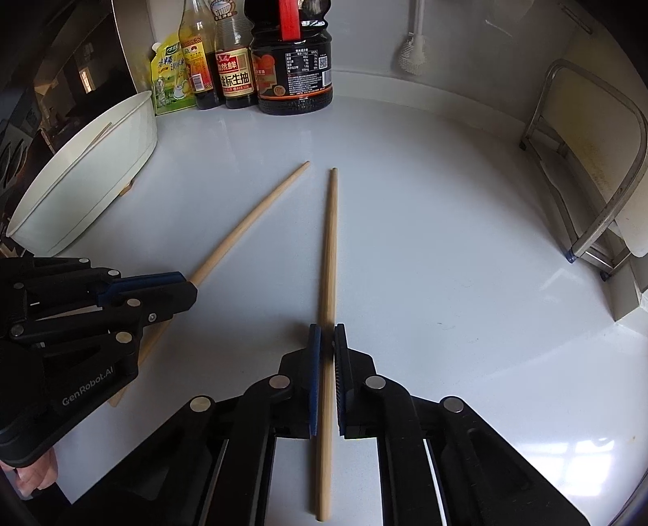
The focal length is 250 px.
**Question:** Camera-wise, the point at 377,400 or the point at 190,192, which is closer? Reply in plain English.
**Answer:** That's the point at 377,400.

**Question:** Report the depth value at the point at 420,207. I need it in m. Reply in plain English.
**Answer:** Approximately 0.180 m.

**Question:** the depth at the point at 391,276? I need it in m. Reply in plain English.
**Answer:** Its depth is about 0.148 m.

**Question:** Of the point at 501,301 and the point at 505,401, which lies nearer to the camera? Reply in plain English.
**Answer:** The nearer one is the point at 505,401.

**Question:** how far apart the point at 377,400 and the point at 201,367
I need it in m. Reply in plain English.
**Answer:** Close to 0.099 m.

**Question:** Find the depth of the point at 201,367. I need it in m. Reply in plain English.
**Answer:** 0.119 m.

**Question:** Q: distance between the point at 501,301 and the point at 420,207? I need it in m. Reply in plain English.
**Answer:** I'd say 0.092 m.

